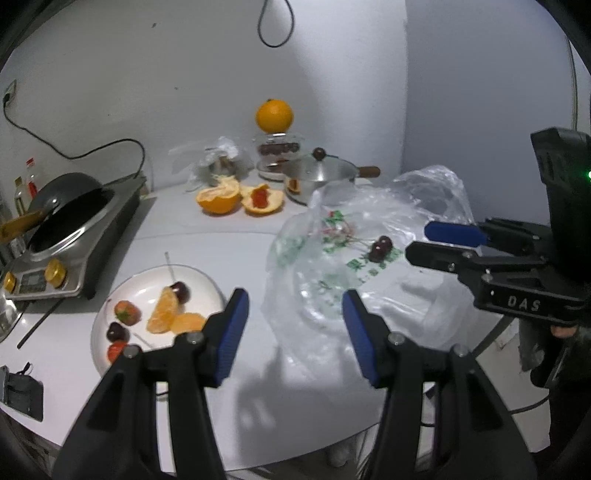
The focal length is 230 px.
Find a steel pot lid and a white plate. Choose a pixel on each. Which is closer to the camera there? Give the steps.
Steel pot lid: pixel (317, 165), depth ≈ 47.0 cm
White plate: pixel (142, 289), depth ≈ 26.1 cm
Comparison: 26.1 < 47.0
Closer: white plate
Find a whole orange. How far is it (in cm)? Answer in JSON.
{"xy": [273, 115], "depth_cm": 48.5}
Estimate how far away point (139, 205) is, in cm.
53.5
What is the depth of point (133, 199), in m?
0.445
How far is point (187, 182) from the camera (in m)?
0.642
